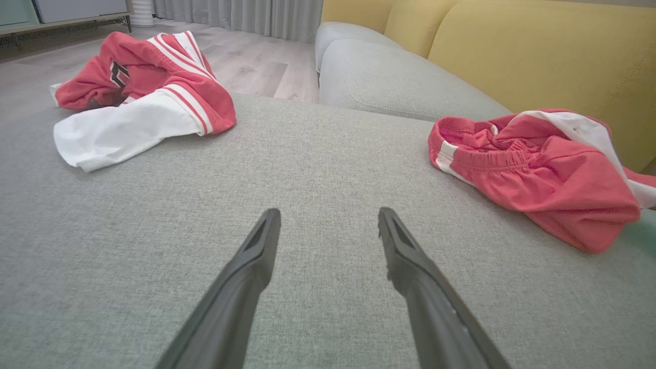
**Question:** How far away does the spot at (233, 26) sit from the point where this was shot? Measure in cm.
**Answer:** 310.6 cm

**Question:** How far away does the shorts seen at (538, 168) sit from the point where this was shot? Measure in cm.
**Answer:** 22.2 cm

**Question:** How far away does the spot at (539, 278) sit from the point where this was shot? Measure in cm.
**Answer:** 18.8 cm

